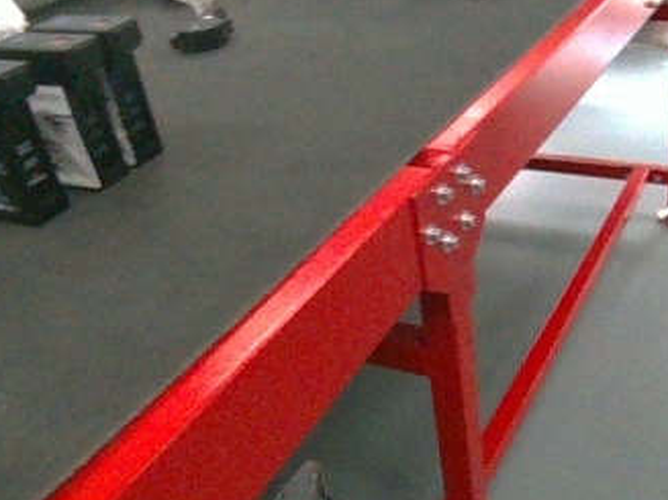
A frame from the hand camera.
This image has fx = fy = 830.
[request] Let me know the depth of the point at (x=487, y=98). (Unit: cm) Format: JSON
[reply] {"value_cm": 85.9}
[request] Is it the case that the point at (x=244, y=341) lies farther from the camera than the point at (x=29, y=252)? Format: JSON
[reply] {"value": false}
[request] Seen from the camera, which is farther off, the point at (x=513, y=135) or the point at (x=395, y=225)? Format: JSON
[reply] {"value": "point at (x=513, y=135)"}
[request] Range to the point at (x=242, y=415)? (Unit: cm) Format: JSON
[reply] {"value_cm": 51.4}
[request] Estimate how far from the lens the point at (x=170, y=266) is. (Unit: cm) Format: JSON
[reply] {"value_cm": 63.5}
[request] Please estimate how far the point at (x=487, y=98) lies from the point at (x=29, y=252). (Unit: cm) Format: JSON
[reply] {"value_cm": 46.3}
